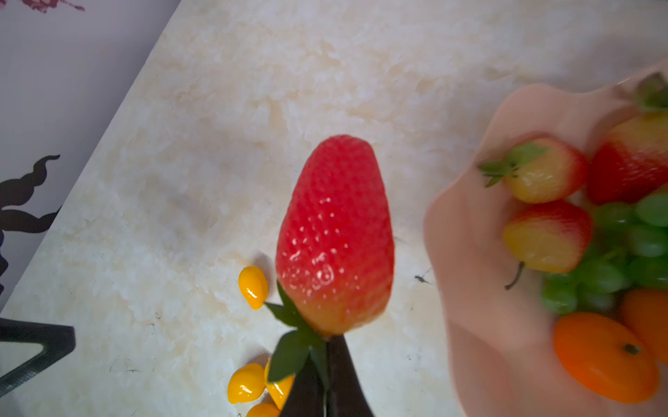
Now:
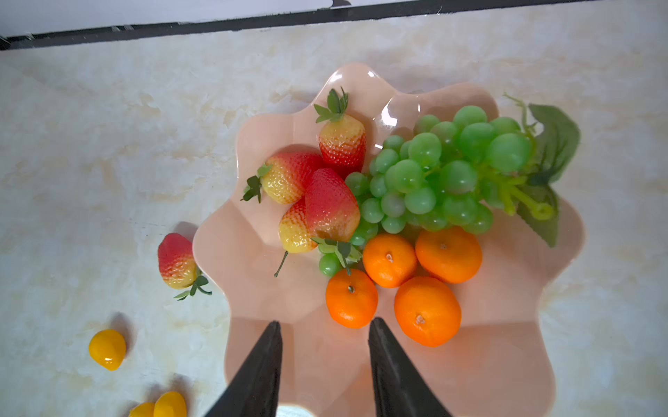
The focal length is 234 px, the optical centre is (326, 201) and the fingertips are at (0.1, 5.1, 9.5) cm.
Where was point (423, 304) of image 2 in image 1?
out of view
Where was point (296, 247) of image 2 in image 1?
[543, 263]
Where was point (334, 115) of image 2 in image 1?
[650, 109]
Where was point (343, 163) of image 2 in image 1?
[645, 177]
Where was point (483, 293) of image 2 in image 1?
out of view
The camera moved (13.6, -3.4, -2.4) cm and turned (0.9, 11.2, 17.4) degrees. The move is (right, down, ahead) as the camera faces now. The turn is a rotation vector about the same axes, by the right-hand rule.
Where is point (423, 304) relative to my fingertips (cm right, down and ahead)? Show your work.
Match in image 1: out of view, so can't triangulate
Estimated depth ≈ 16.2 cm
Right of the camera ≈ 6.8 cm
Down from the camera ≈ 6.7 cm
Offset = (right, down, depth) - fingertips = (6.8, 6.7, 16.2) - (0.1, 5.1, 9.5) = (6.7, 1.6, 6.7) cm
Between the fingers? no
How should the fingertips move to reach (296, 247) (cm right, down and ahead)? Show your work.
Match in image 1: (543, 263)
Lens distortion: small
Without the rotation = (543, 263) rotated by (-0.9, -11.2, -17.4) degrees = (478, 206)
Parallax in x = 478 - 296 = 182 px
Pixels from centre = 478 - 326 = 152 px
Depth = (focal length × move right - pixels from centre × move ahead) / parallax = (234 × 13.6 - 152 × (-2.4)) / 182 = (3182.4 - (-364.8)) / 182 = 3547.2 / 182 = 19.5 cm
Right of the camera ≈ -2.5 cm
Down from the camera ≈ 3.5 cm
Offset = (right, down, depth) - fingertips = (-2.5, 3.5, 19.5) - (0.1, 5.1, 9.5) = (-2.6, -1.6, 10.0) cm
Between the fingers? no
